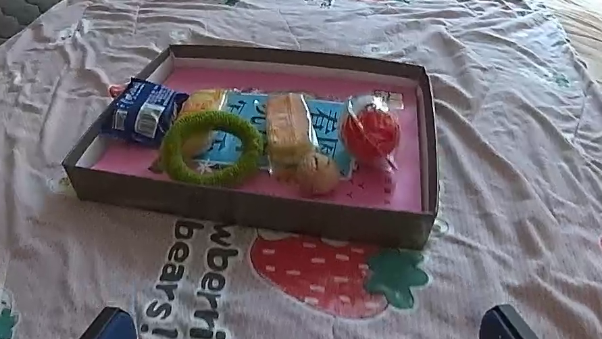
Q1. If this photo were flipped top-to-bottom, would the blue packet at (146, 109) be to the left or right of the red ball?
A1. left

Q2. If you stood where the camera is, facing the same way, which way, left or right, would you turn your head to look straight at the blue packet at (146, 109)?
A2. left

